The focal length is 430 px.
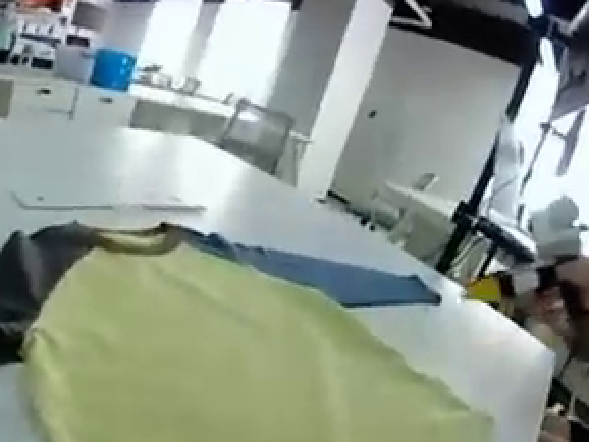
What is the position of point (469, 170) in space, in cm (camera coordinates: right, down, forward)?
(206.3, -64.9, 473.3)

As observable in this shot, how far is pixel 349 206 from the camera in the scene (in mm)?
5347

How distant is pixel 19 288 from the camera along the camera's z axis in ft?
0.956

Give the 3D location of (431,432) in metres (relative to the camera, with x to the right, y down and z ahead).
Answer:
(0.128, 0.179, 0.332)

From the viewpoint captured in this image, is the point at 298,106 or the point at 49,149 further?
the point at 298,106

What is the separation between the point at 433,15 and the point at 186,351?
213.17 inches

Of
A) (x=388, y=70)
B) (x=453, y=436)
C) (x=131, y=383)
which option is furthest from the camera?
(x=388, y=70)

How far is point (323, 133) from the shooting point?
4681 millimetres

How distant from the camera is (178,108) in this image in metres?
3.054

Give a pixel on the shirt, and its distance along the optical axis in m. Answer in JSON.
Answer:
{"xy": [245, 426], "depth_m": 0.262}

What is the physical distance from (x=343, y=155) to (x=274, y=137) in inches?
98.84

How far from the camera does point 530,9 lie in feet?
9.385

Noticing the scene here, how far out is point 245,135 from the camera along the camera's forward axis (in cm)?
322.5

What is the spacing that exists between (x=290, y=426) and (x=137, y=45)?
731.6 centimetres

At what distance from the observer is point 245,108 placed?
329.0 centimetres

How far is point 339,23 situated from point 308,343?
4.573 meters

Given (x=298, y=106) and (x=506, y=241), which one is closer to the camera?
(x=506, y=241)

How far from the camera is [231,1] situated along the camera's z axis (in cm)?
599.4
